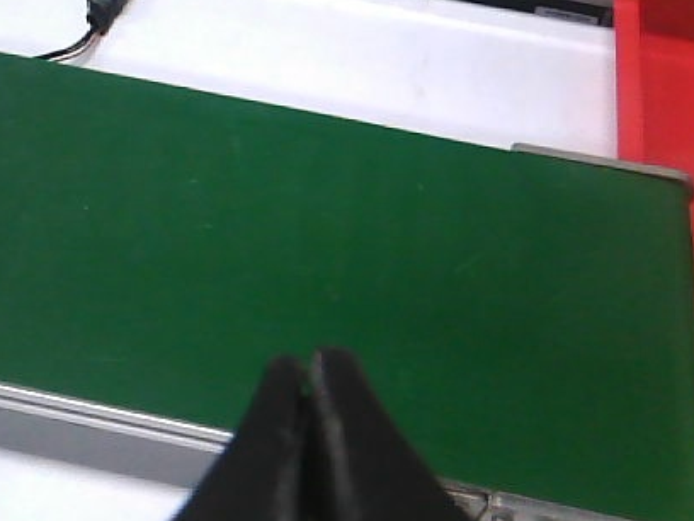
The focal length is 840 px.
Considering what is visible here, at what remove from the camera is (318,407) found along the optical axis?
0.10 meters

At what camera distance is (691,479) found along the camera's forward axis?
29.8 centimetres

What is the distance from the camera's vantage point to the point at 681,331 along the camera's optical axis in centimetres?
32.9

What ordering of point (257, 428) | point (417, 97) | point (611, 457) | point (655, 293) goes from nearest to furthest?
1. point (257, 428)
2. point (611, 457)
3. point (655, 293)
4. point (417, 97)

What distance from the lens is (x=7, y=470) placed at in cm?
34.4

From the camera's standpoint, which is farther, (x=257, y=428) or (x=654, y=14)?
(x=654, y=14)

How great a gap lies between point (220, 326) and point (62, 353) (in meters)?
0.06

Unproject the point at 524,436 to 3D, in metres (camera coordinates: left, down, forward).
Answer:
(-0.061, 0.060, 0.300)

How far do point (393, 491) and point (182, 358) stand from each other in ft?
0.75

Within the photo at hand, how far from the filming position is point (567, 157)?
366 millimetres

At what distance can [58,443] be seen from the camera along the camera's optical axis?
1.068 feet

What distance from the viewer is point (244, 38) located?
1.582 feet

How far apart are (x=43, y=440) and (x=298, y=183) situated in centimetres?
14.1

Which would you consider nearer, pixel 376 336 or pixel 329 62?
pixel 376 336

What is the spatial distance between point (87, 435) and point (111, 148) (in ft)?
0.38

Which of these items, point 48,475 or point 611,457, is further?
point 48,475

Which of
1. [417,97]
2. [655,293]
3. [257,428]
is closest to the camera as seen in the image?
[257,428]

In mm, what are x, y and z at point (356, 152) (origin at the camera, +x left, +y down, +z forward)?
(-4, -46, 357)

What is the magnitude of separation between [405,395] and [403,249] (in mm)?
61

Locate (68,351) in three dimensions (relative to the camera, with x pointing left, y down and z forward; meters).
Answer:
(0.099, 0.032, 0.298)

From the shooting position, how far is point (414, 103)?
46.8cm

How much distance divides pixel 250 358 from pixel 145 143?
108 millimetres

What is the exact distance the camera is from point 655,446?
11.93 inches
